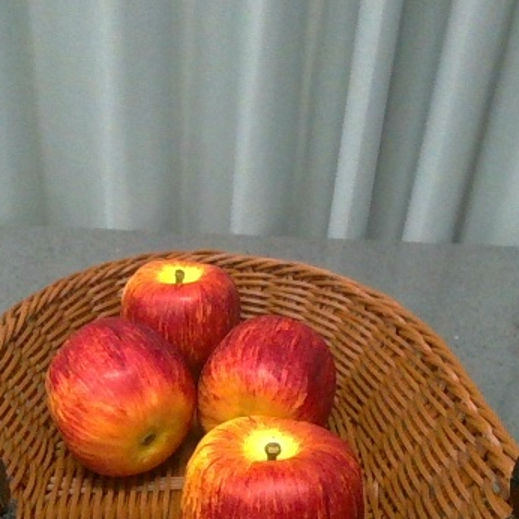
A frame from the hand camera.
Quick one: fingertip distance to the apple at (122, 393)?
Close to 16.6 centimetres.
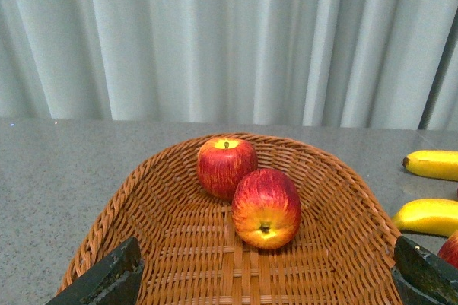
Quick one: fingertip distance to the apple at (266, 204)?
Close to 16.0 centimetres.
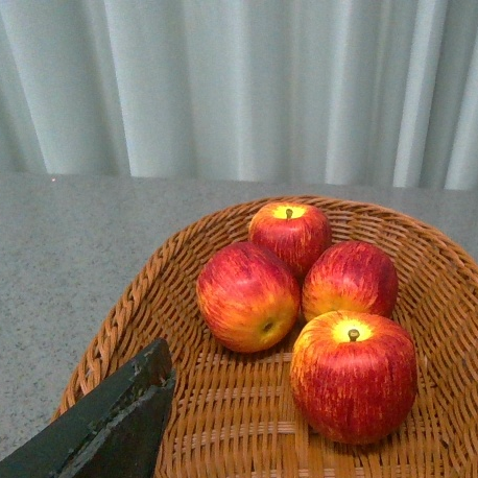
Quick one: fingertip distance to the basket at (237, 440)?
Close to 16.4 centimetres.
